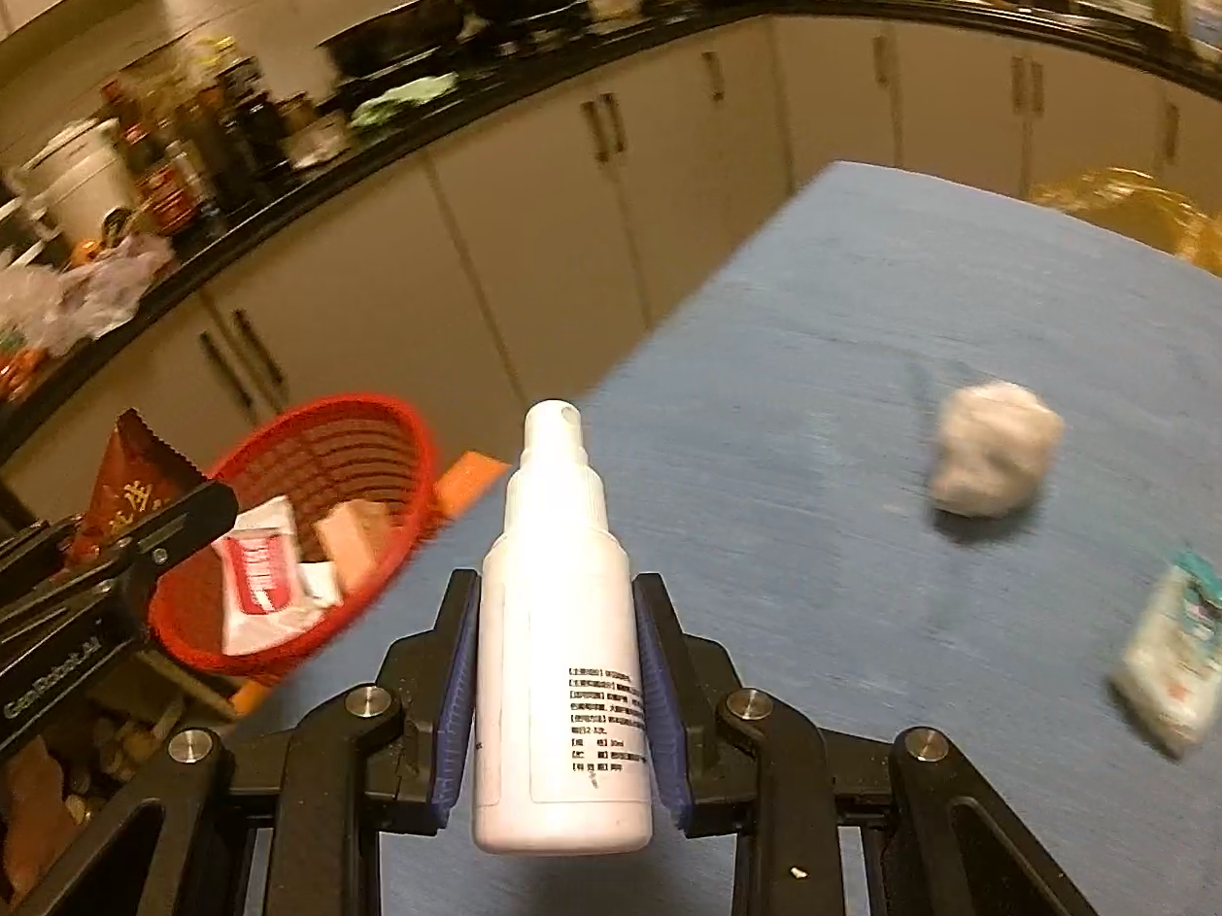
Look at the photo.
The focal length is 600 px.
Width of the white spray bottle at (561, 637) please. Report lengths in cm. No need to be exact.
Approx. 3 cm
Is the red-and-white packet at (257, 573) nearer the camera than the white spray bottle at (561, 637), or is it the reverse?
The white spray bottle
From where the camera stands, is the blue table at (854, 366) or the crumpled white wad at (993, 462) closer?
The crumpled white wad
